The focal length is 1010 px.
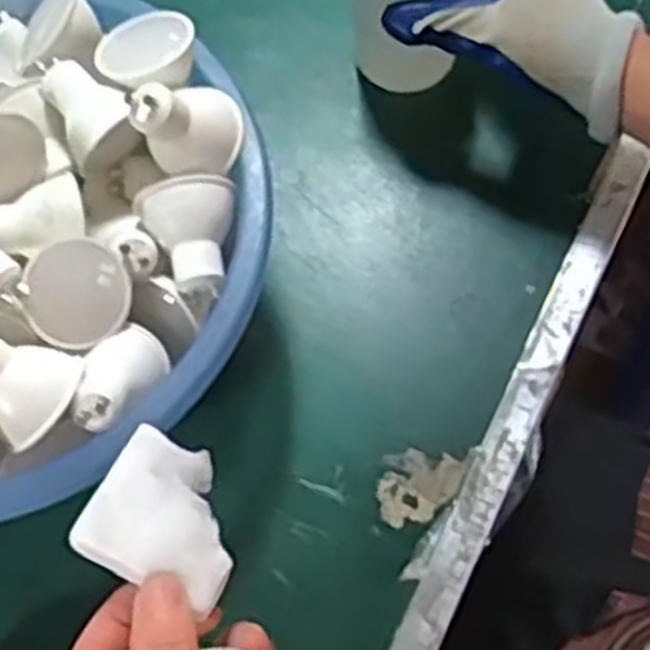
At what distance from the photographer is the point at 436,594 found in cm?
48.5

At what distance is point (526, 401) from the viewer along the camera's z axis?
1.701 ft

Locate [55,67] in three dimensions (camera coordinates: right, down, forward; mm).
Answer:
(-127, -122, 471)

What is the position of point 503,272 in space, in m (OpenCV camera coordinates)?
(0.098, -0.030, 0.549)

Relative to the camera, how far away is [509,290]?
54.4cm

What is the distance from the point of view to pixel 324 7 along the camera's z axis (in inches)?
24.30

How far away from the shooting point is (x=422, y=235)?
21.86 inches

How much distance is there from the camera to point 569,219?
55.6cm

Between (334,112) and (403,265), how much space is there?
0.107 metres

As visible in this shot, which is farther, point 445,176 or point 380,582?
point 445,176

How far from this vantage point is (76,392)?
42.8 centimetres

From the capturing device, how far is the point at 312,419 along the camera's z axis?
523mm

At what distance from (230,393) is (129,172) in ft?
0.407

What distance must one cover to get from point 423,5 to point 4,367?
270mm

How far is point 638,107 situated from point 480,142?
110 millimetres

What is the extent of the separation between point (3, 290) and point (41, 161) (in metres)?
0.081

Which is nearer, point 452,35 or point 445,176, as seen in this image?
point 452,35

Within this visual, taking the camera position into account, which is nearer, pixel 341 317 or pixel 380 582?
pixel 380 582

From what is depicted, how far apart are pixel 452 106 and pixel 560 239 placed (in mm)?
105

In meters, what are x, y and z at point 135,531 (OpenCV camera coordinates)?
(-0.068, 0.073, 0.367)

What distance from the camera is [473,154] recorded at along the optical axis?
577 millimetres
